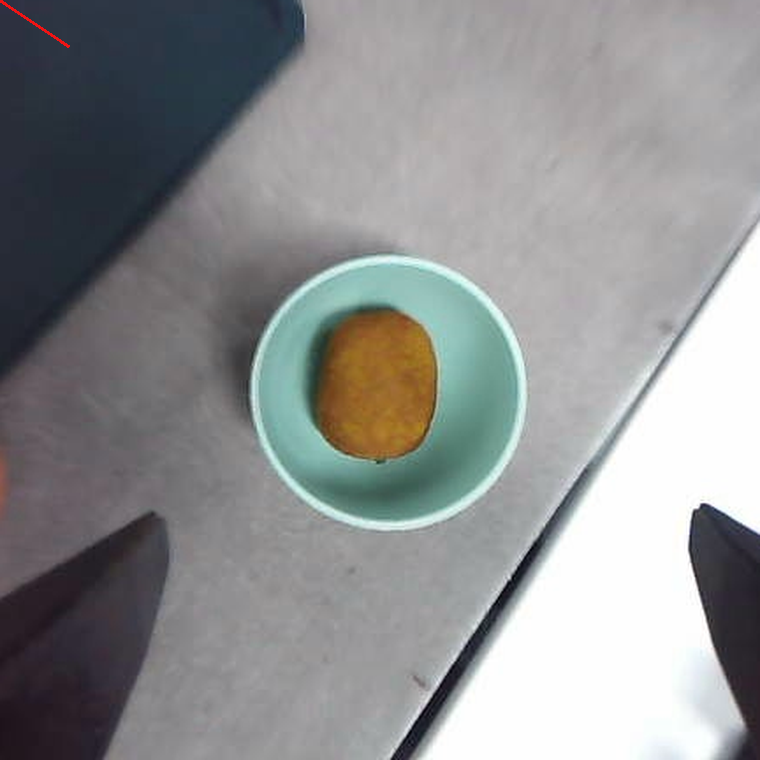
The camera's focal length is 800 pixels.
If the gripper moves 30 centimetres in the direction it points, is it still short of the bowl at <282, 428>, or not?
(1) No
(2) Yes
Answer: (1) No
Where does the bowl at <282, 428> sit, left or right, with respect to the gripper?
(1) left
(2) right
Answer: (1) left
